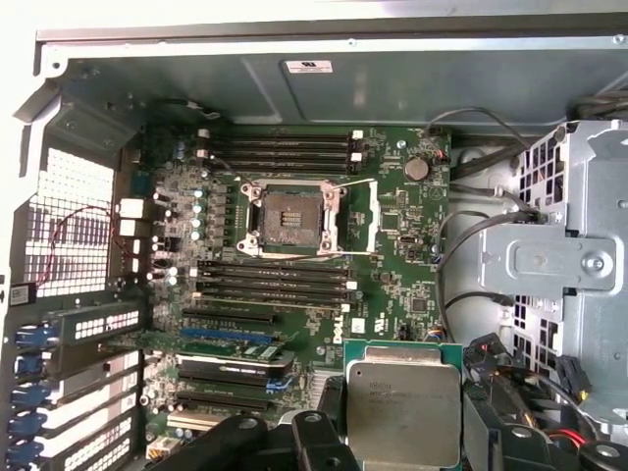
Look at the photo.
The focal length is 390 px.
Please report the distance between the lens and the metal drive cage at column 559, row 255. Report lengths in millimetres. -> Around 258mm
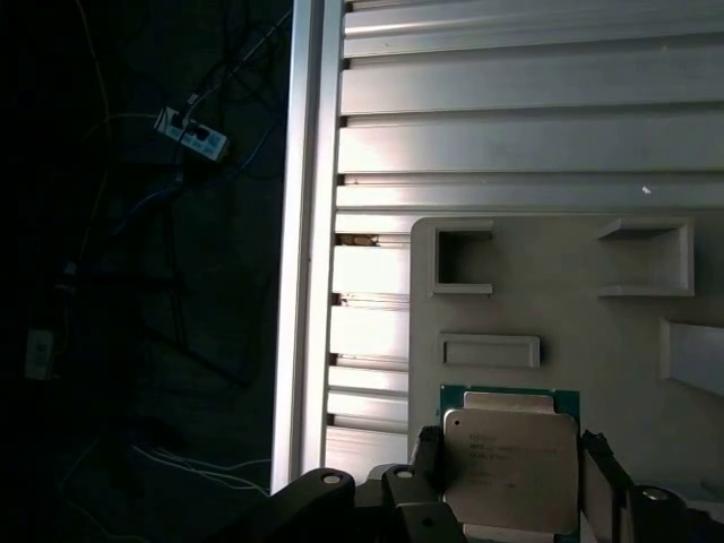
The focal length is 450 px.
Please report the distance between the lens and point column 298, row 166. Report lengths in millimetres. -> Around 292mm
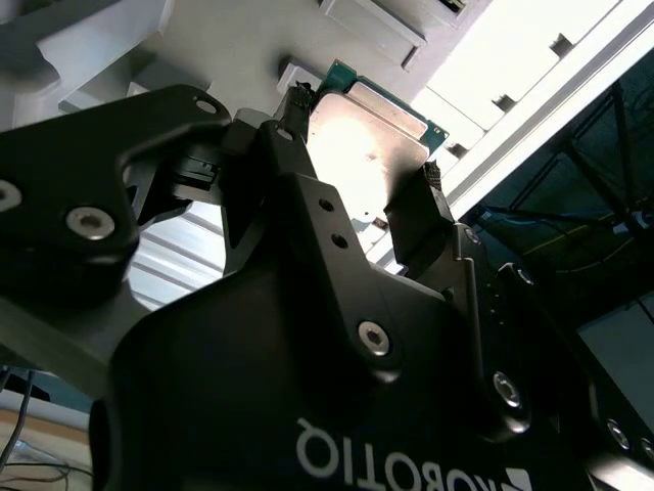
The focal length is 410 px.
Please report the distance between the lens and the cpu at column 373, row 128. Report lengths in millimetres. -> Around 160mm
